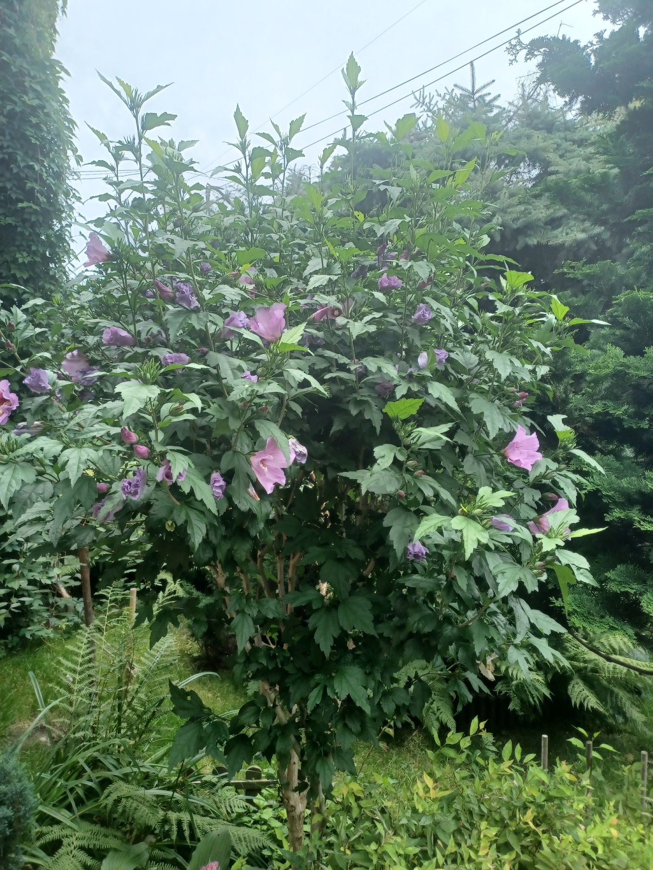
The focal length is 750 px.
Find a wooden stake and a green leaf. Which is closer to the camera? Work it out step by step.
Wooden stake: pixel (85, 584), depth ≈ 328.8 cm
Green leaf: pixel (564, 581), depth ≈ 134.6 cm
Comparison: 134.6 < 328.8
Closer: green leaf
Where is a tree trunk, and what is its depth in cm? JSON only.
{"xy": [294, 802], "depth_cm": 202.0}
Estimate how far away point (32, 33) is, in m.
4.029
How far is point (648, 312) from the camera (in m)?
3.357
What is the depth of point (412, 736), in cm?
348.3
